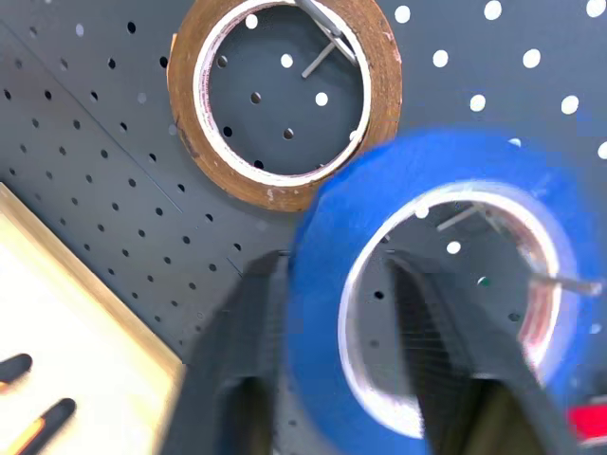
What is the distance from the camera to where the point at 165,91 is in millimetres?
197

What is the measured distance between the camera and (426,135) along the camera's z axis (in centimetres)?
9.4

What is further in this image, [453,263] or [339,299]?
[453,263]

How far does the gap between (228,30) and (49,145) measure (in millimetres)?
150

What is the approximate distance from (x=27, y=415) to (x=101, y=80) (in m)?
0.196

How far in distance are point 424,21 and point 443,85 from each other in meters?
0.027

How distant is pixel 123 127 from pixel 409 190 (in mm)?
183

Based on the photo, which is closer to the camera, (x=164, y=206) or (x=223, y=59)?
(x=223, y=59)

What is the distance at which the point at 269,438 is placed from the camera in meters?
0.067

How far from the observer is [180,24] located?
0.178 m

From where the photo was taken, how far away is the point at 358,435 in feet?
0.366

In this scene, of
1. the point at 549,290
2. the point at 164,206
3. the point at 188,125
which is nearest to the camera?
the point at 549,290

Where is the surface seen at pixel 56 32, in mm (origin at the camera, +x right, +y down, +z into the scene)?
(-133, -107, 203)

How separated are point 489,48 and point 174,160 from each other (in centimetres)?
16.4

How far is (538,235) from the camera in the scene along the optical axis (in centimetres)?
11.4

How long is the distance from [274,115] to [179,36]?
0.180ft

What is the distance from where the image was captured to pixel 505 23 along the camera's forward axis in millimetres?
144

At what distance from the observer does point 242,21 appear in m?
0.166

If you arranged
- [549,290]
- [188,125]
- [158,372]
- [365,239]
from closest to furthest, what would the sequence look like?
[365,239] < [549,290] < [188,125] < [158,372]

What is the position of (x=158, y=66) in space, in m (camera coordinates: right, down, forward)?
(-0.073, -0.083, 0.192)

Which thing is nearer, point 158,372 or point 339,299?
point 339,299

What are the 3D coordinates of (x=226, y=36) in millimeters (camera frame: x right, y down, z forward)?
(-34, -87, 171)

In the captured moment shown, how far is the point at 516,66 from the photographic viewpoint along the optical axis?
0.149 metres
